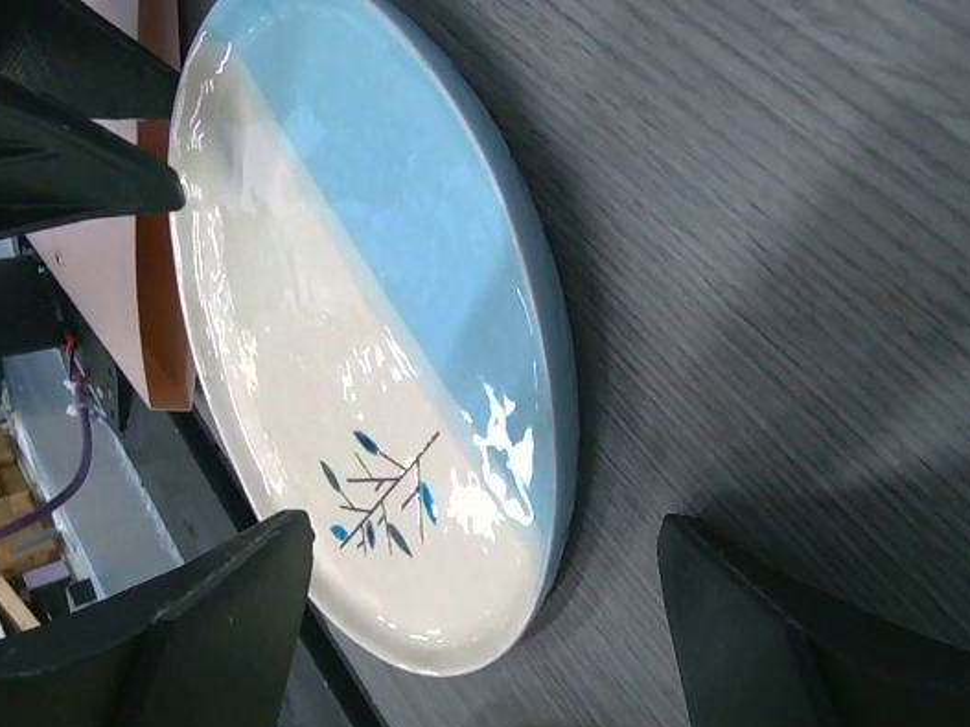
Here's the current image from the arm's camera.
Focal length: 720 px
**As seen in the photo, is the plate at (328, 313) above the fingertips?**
yes

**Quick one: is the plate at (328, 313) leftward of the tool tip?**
yes

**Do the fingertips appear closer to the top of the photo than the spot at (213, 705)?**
yes

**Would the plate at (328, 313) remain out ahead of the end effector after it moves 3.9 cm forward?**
yes

